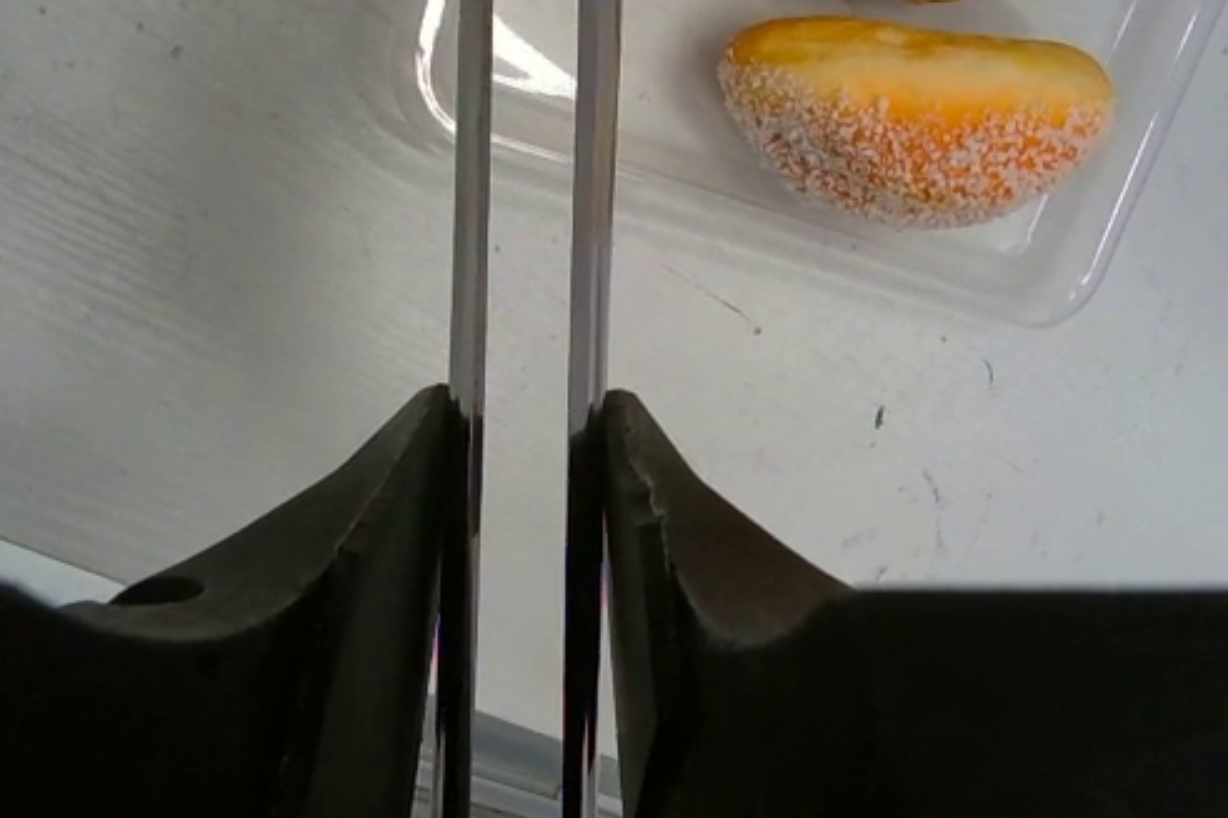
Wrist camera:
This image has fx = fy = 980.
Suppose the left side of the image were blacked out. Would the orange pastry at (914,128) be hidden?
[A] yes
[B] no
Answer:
B
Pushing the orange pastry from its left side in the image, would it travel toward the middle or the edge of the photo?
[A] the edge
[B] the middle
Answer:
A
